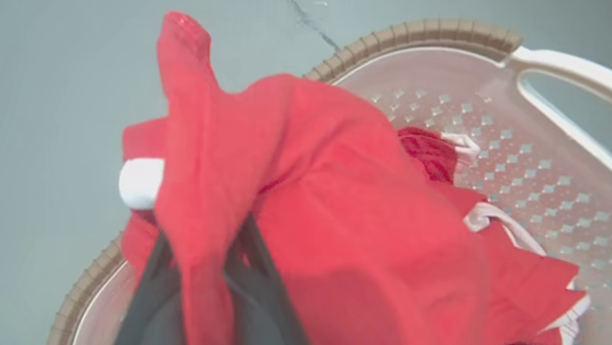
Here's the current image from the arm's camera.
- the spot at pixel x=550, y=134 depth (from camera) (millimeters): 249
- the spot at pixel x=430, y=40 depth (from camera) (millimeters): 241
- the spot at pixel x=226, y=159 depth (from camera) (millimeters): 89
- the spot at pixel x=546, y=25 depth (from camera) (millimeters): 413
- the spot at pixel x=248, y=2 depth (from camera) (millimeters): 426
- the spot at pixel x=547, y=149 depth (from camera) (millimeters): 256
